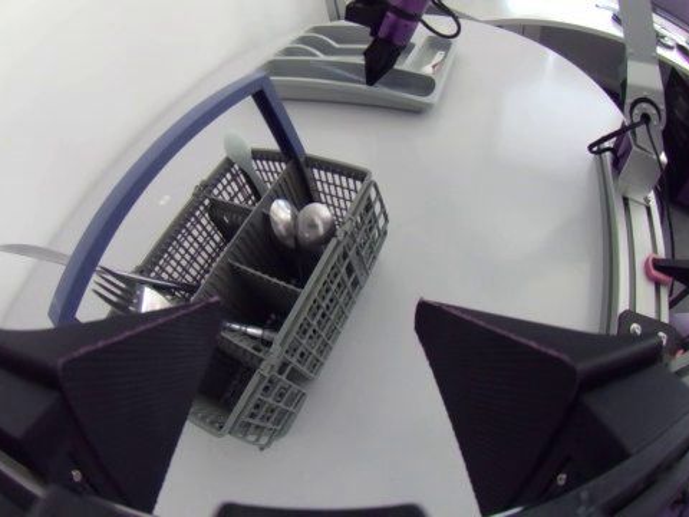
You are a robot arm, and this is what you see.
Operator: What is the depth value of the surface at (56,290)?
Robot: 11.7 centimetres
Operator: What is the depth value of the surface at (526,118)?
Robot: 42.7 centimetres
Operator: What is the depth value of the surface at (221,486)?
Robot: 23.8 centimetres
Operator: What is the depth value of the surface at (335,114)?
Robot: 49.7 centimetres
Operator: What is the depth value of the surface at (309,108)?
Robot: 51.8 centimetres
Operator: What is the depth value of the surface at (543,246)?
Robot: 31.5 centimetres
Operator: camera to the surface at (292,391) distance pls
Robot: 22.8 centimetres
